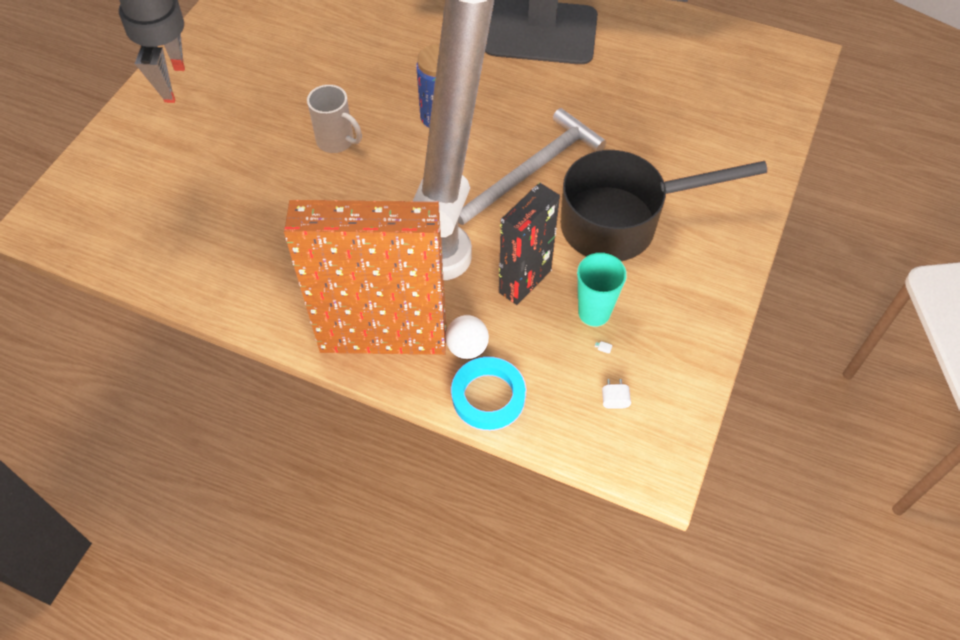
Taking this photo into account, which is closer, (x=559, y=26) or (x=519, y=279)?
(x=519, y=279)

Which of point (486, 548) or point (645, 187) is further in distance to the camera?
point (486, 548)

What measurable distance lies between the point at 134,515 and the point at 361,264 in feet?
4.366

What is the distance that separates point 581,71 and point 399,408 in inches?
31.51

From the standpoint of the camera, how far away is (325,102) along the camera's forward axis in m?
1.659

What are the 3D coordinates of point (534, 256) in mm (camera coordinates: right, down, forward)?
(85, -99, 1434)

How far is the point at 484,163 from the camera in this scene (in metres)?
1.665

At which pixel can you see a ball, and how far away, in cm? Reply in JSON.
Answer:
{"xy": [467, 336], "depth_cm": 139.7}

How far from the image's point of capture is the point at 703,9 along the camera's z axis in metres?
1.888

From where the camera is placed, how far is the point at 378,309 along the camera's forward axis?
1342mm

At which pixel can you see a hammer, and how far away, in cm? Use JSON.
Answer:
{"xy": [535, 163], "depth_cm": 163.5}

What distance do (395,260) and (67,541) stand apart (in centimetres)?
133.3

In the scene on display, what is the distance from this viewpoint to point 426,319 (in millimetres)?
1363

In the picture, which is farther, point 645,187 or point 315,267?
point 645,187

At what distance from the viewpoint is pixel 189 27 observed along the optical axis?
1.860 meters

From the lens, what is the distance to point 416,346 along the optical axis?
4.695 feet

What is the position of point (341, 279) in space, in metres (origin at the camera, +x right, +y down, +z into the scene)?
(-0.193, -0.056, 1.278)

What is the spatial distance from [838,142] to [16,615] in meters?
2.646

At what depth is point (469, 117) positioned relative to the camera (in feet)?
4.056
